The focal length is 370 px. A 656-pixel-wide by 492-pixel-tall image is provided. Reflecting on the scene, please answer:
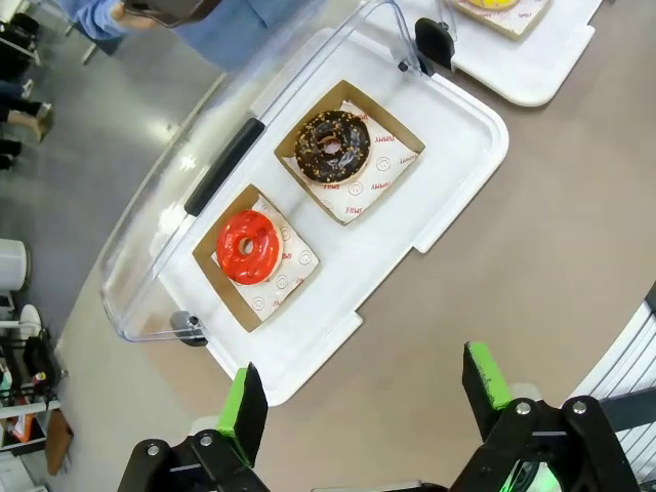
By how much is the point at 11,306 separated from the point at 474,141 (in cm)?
330.0

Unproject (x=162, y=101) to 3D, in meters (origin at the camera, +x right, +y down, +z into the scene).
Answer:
(-0.905, -0.821, 1.796)

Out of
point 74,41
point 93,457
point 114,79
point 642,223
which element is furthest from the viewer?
point 74,41

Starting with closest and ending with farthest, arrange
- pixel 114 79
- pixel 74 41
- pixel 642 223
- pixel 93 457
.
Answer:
pixel 642 223, pixel 93 457, pixel 114 79, pixel 74 41

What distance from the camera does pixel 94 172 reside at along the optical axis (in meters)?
1.942

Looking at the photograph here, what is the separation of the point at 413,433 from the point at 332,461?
0.114 metres

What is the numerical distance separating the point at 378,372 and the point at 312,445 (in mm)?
136

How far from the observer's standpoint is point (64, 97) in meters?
2.243

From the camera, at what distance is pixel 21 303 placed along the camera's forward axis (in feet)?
7.145

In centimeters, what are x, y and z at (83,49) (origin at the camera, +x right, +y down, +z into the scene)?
(-198.7, -164.5, 224.7)

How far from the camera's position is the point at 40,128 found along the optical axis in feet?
7.625

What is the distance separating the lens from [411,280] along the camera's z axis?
0.417 m

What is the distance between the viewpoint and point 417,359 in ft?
1.332

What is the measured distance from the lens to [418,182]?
16.44 inches

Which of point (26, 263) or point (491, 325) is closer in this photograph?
point (491, 325)

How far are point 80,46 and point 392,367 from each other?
3.390 m

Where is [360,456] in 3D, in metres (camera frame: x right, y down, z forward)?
(0.041, 0.256, 0.416)

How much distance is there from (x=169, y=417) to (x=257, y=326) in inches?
57.05

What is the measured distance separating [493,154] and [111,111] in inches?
92.24

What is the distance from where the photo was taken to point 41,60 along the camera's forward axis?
2.607m

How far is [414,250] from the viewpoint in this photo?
1.371ft

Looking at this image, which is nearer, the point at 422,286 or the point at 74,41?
the point at 422,286

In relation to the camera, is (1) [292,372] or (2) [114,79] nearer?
(1) [292,372]
